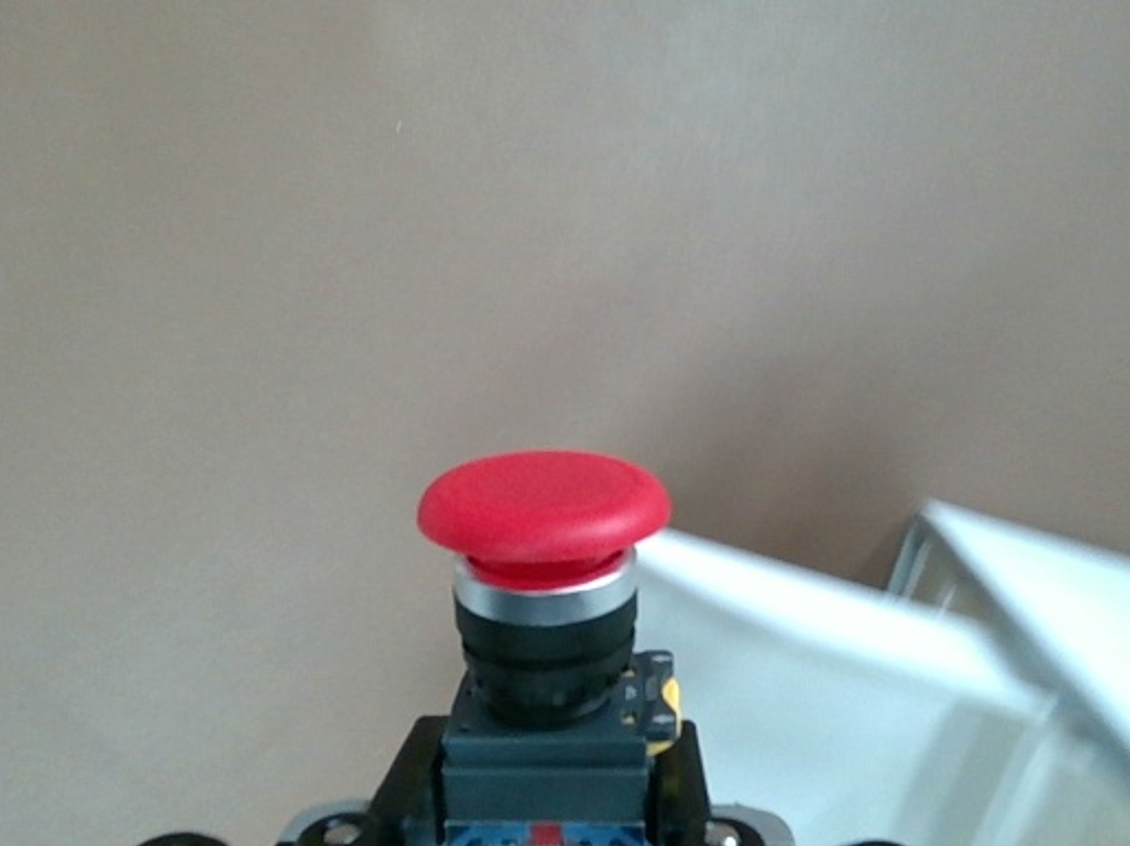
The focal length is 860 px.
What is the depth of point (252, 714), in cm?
53.3
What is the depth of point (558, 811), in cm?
13.5
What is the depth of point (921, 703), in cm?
31.2
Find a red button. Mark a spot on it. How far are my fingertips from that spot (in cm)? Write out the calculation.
Where the fingertips would meet: pixel (559, 772), depth ≈ 16.4 cm
Red button: pixel (538, 518), depth ≈ 12.6 cm
Forward = object depth − fingertip depth = 12.6 − 16.4 = -3.8 cm
Right of the fingertips ≈ -0.1 cm
Down from the fingertips ≈ -5.1 cm
Total distance = √(forward² + right² + down²) = √((-3.8)² + (-0.1)² + (-5.1)²) = 6.4 cm
